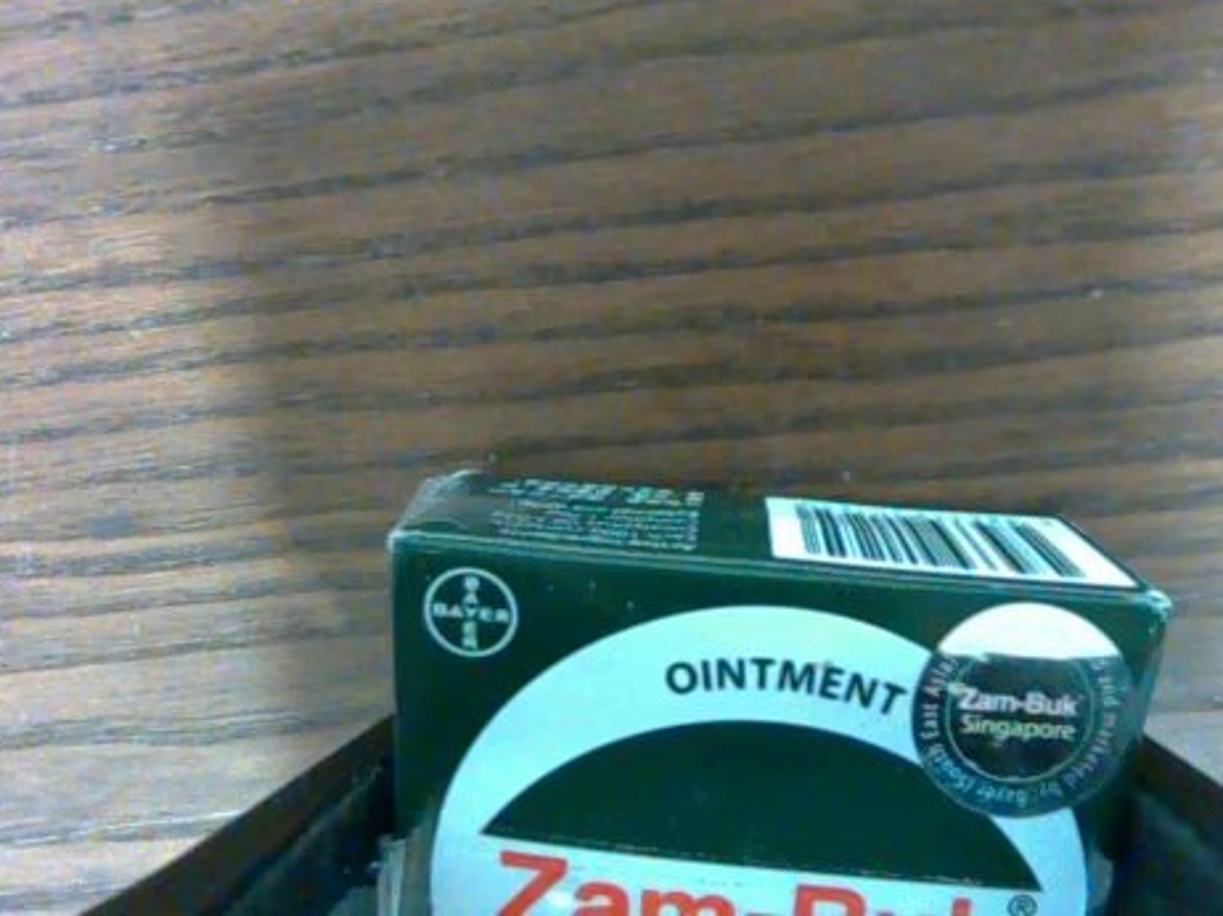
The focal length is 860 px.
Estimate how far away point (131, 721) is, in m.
0.101
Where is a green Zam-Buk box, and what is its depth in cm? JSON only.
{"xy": [771, 705], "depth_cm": 6.9}
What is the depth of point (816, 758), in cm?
7.0
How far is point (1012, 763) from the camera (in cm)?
7.0
